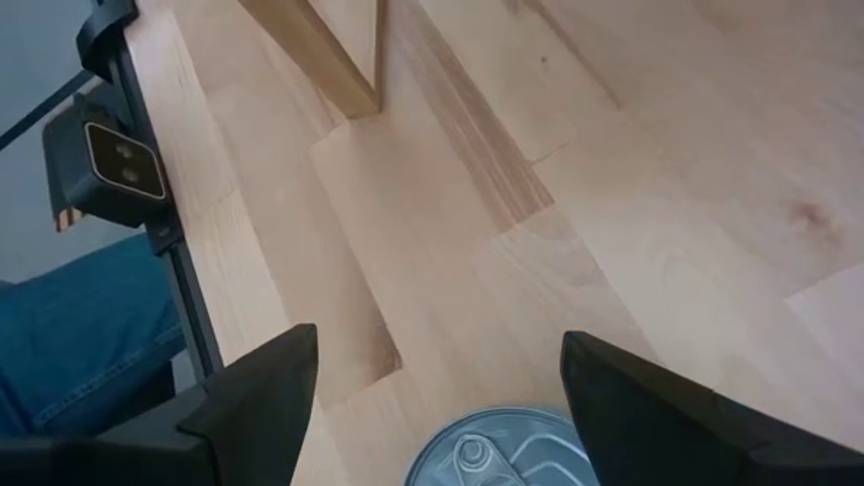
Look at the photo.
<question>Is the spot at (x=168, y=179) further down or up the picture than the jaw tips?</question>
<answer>up</answer>
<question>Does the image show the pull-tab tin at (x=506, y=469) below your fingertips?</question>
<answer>yes</answer>
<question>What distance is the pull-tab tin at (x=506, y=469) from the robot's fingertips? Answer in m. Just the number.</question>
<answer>0.075</answer>
